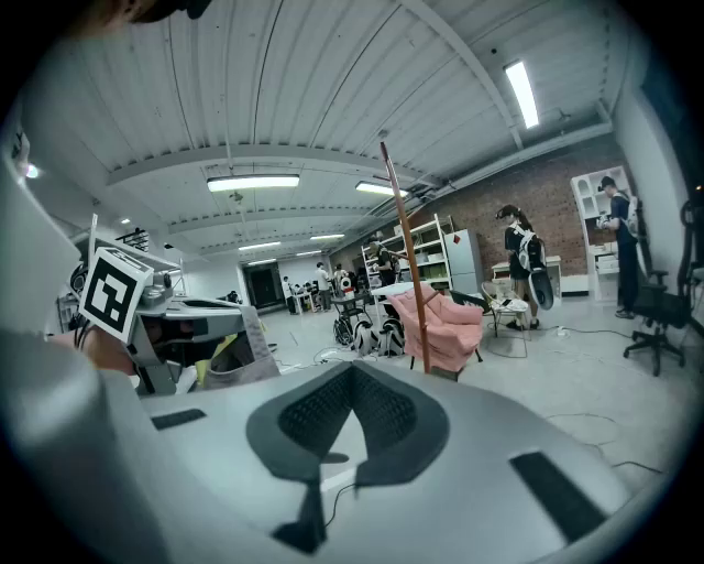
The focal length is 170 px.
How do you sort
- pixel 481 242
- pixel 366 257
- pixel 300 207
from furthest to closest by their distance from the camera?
1. pixel 366 257
2. pixel 300 207
3. pixel 481 242

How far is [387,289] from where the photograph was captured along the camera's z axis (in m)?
2.470

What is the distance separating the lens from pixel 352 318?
3.733m

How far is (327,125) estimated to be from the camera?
1456 mm

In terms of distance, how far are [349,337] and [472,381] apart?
1.732 metres

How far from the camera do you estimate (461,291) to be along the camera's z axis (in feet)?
9.573

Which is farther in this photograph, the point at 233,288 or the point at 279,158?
the point at 233,288

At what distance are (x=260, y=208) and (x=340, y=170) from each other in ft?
6.019

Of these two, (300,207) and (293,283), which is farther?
(293,283)

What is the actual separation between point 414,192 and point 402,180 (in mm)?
649

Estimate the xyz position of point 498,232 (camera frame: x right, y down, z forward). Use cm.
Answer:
(279.8, -88.2, 250.0)

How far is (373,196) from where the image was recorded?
3658 mm

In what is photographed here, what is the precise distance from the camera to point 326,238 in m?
5.074

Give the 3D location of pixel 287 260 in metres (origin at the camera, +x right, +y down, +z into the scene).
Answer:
(-1.958, -0.564, 4.815)

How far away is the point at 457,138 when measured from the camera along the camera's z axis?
1.797 metres

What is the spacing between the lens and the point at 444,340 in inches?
40.55

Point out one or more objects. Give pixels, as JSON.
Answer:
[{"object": "coat rack", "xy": [404, 242]}]

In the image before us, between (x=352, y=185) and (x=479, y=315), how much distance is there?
298.0 centimetres
